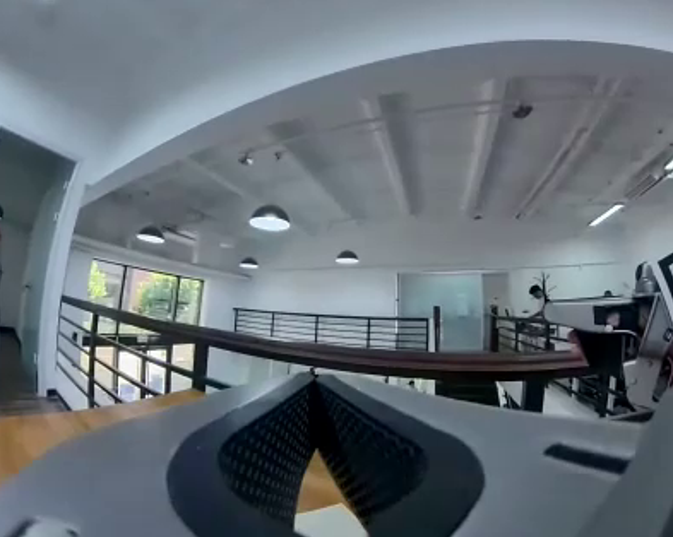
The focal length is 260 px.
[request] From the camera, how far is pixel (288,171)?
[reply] 4.3 meters
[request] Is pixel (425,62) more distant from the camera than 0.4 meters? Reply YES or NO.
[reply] YES
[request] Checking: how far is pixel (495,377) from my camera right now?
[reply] 0.7 meters
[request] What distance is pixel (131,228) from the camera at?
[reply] 4.6 meters
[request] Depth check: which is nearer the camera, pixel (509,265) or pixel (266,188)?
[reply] pixel (266,188)
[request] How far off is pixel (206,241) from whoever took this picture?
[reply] 5.3 meters
